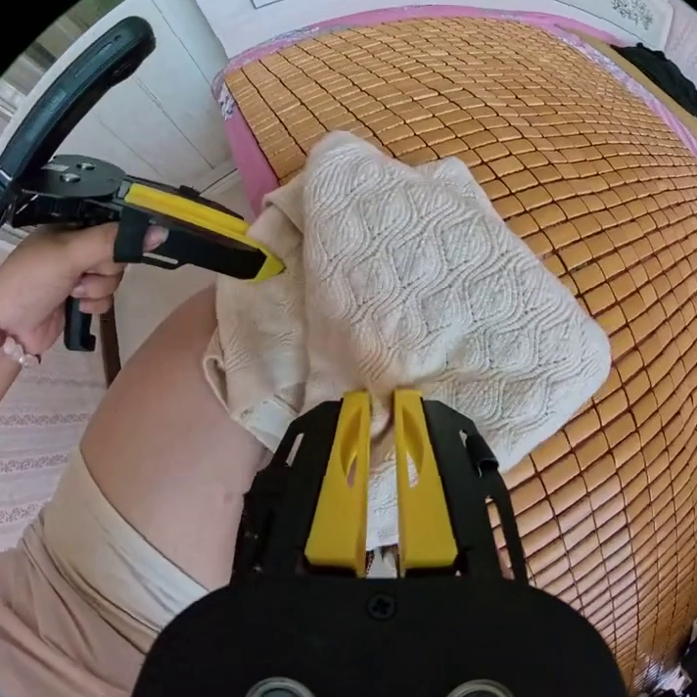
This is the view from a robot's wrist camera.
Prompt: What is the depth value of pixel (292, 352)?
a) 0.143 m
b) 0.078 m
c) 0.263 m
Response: a

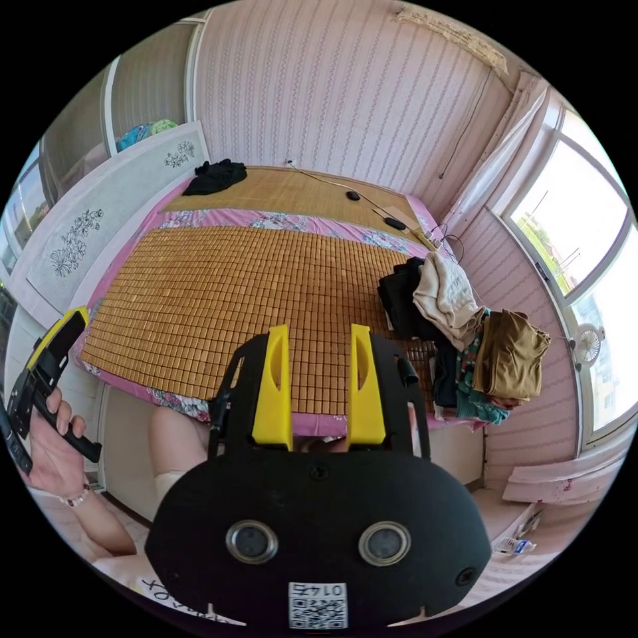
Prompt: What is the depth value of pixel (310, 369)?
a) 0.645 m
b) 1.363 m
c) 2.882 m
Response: a

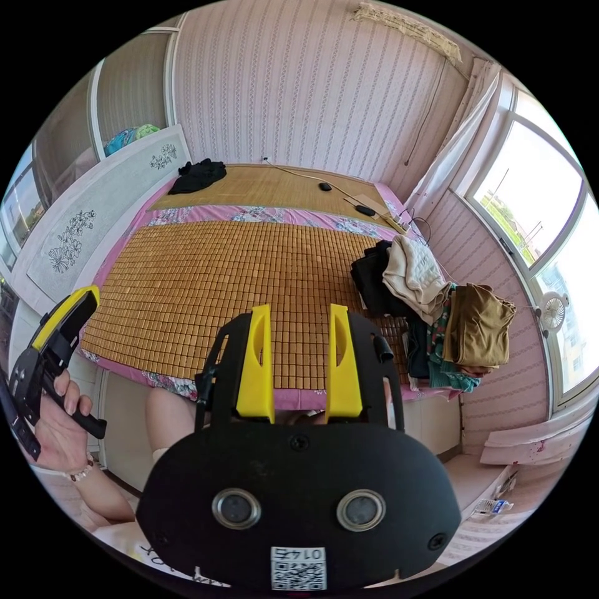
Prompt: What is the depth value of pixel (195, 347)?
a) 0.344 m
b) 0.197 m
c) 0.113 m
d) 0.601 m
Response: d

